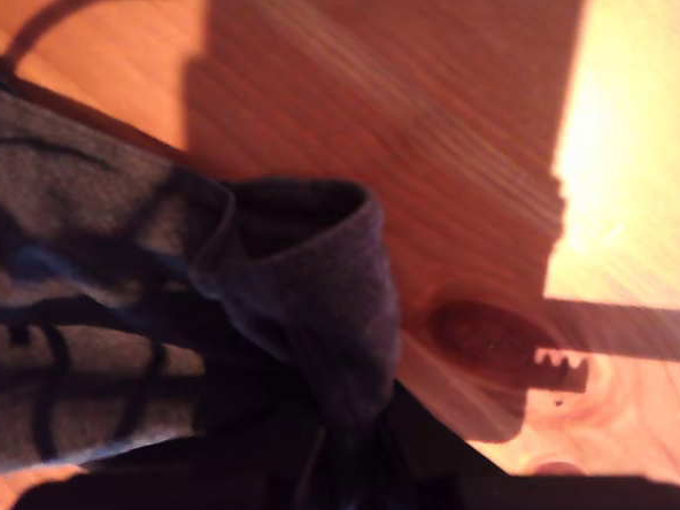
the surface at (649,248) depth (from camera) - 0.11 m
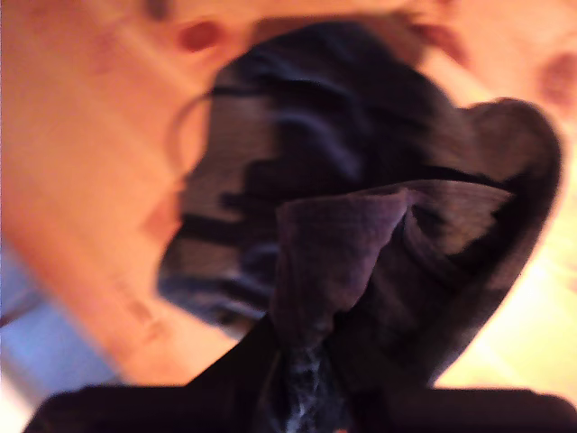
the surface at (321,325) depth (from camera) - 0.10 m
